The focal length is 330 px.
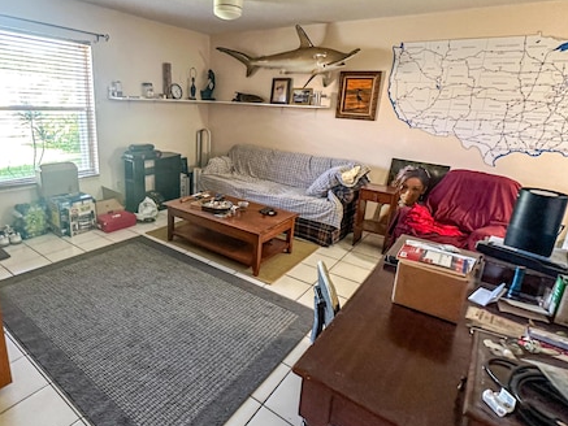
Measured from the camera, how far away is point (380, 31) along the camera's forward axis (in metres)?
3.65

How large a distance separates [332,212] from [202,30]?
315cm

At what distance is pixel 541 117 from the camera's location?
3.21 m

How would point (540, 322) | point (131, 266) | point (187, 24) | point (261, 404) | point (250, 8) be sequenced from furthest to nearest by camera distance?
point (187, 24), point (250, 8), point (131, 266), point (261, 404), point (540, 322)

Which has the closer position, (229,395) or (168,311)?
(229,395)

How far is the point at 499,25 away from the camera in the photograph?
10.4ft

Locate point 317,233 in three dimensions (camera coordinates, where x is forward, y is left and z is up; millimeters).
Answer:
(3599, -320, -198)

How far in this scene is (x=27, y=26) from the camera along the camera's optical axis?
271 centimetres

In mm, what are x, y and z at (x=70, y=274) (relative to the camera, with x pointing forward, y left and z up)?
(2504, 1748, -500)

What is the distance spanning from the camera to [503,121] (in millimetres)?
3333

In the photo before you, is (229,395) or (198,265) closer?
(229,395)

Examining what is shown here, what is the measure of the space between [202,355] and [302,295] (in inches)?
37.8

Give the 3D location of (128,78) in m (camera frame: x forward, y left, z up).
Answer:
(3.72, 1.93, 1.66)

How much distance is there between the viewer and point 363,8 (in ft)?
10.7

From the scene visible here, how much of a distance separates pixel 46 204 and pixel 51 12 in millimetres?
1936

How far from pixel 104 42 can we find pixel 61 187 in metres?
1.71

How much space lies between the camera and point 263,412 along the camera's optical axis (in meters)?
1.65

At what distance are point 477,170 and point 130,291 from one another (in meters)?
3.39

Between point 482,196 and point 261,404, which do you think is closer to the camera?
point 261,404

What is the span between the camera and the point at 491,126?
3.38m

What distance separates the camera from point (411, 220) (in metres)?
3.13

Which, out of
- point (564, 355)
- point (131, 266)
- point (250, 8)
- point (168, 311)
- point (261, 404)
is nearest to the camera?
point (564, 355)

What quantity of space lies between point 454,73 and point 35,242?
4.44 metres
